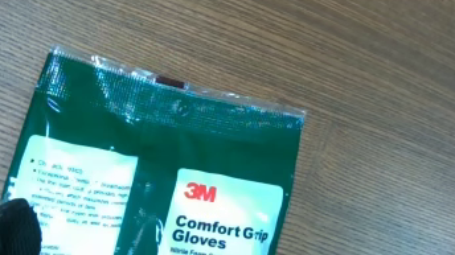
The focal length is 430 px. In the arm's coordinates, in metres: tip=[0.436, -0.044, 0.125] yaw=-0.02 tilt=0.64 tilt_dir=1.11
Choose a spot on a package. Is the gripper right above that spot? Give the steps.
Package: at (151, 171)
Spot straight below the gripper: (184, 165)
Error right in the image ≈ -0.016 m
Error up in the image ≈ -0.002 m
Image right, in the arm's axes = (cos(yaw), sin(yaw)) = (cos(-0.02), sin(-0.02)) = (1.000, -0.020)
Image up, in the arm's axes = (-sin(yaw), cos(yaw)) = (0.020, 1.000)
Move = error right × image right + error up × image up = -0.016 × (1.000, -0.020) + (-0.002) × (0.020, 1.000) = (-0.016, -0.002) m
Target = tip + move = (0.436, -0.044) + (-0.016, -0.002) = (0.420, -0.046) m
Distance to move = √((-0.016)² + (-0.002)²) = 0.016 m
Lined up (within 0.02 m)? 0.016 < 0.02, so yes
